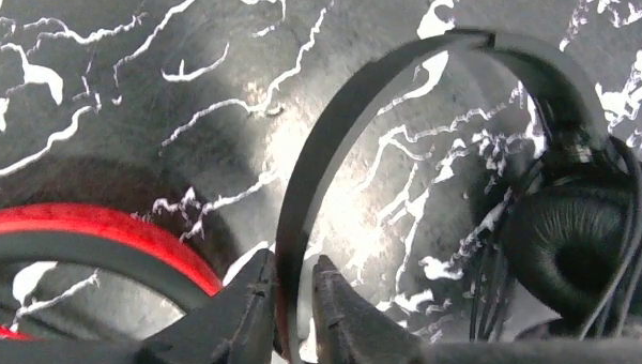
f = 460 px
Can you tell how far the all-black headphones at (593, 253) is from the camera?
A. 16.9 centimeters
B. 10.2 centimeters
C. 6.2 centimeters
A
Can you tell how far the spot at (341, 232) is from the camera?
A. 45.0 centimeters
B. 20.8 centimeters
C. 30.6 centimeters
B
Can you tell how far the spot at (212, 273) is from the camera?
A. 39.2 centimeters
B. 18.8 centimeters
B
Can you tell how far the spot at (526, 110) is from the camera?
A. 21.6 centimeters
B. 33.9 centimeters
A
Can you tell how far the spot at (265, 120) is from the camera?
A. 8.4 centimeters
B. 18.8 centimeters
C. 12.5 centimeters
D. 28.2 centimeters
B
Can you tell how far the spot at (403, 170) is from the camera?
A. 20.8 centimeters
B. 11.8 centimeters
A
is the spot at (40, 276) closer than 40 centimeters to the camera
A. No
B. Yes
B
